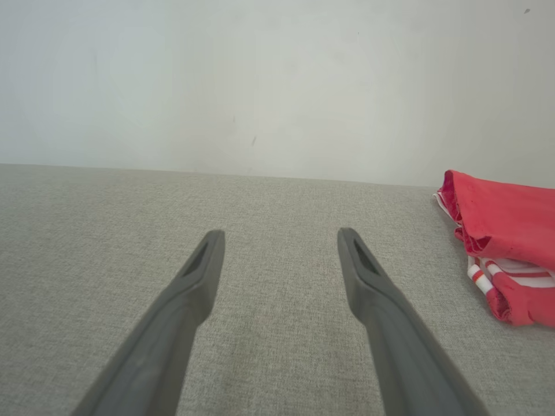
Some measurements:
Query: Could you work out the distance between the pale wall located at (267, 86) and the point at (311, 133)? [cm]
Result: about 10cm
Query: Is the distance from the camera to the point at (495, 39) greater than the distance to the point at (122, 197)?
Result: yes
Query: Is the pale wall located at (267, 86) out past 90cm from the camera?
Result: no
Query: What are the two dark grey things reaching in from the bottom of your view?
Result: Gripper fingers
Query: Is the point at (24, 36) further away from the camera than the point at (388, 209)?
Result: yes
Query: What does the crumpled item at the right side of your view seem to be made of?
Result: It seems to be made of soft fabric.
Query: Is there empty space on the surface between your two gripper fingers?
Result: Yes, the surface between my fingers is clear.
